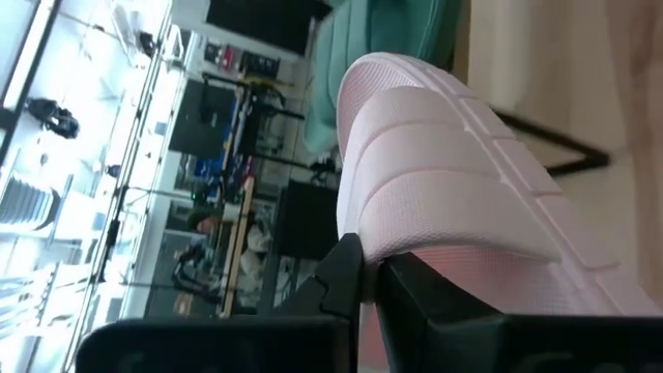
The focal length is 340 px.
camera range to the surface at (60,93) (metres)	3.59
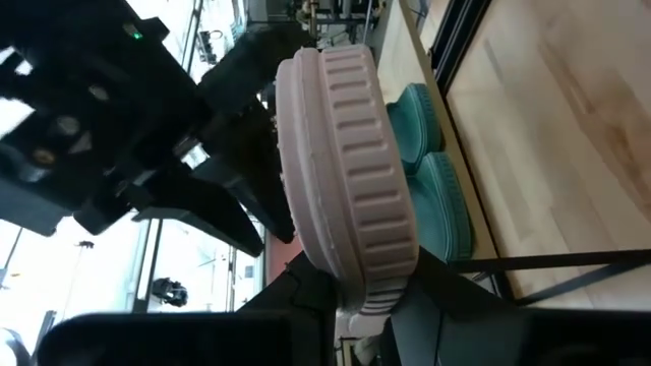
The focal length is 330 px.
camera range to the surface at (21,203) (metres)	0.13
